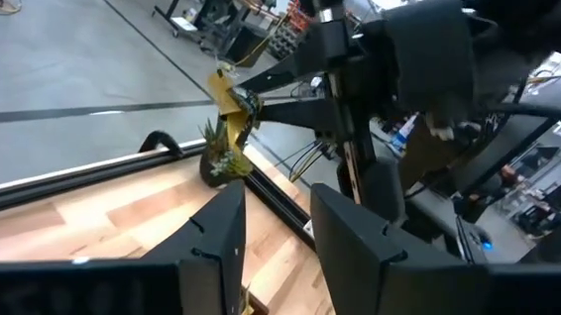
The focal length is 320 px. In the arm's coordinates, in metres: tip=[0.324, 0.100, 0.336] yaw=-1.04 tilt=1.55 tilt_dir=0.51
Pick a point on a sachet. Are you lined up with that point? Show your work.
Sachet: pixel (229, 106)
Where the gripper would land if lowered vertically: below the image
Error right in the image ≈ -0.023 m
Error up in the image ≈ 0.098 m
Image right, in the arm's axes = (cos(yaw), sin(yaw)) = (cos(-1.04), sin(-1.04)) = (0.506, -0.862)
Image up, in the arm's axes = (-sin(yaw), cos(yaw)) = (0.862, 0.506)
Move = error right * image right + error up * image up = -0.023 * (0.506, -0.862) + 0.098 * (0.862, 0.506) = (0.073, 0.069) m
Target = tip + move = (0.324, 0.100) + (0.073, 0.069) = (0.397, 0.169) m
Length of the move = sqrt(0.073^2 + 0.069^2) = 0.100 m
Lined up (within 0.02 m)? 0.100 >= 0.02, so no
